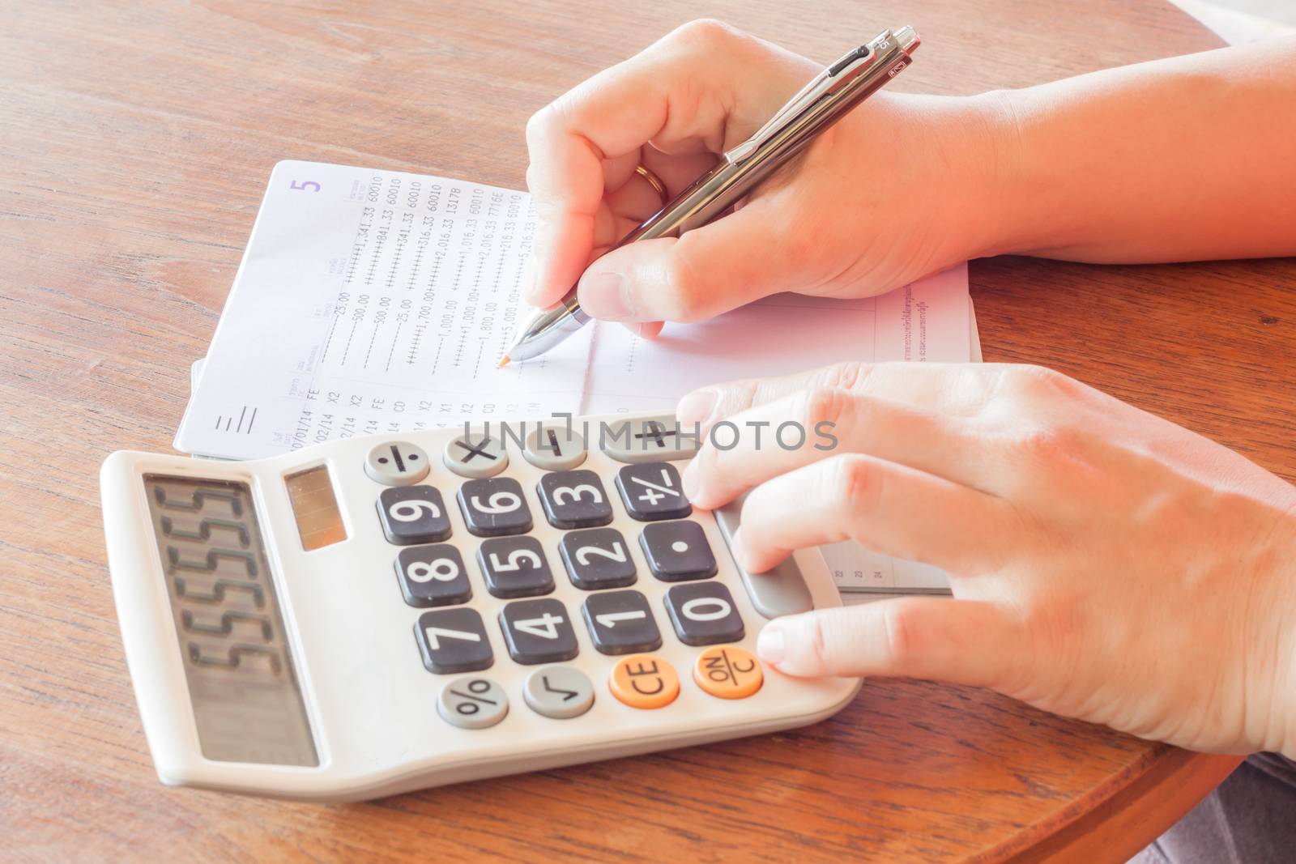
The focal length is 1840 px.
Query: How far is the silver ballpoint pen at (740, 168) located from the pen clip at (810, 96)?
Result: 2.2 cm
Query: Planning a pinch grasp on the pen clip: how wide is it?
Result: 0.4 cm
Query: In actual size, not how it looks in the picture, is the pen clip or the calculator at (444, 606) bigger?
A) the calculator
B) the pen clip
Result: A) the calculator
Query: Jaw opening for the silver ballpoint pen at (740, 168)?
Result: 0.9 cm
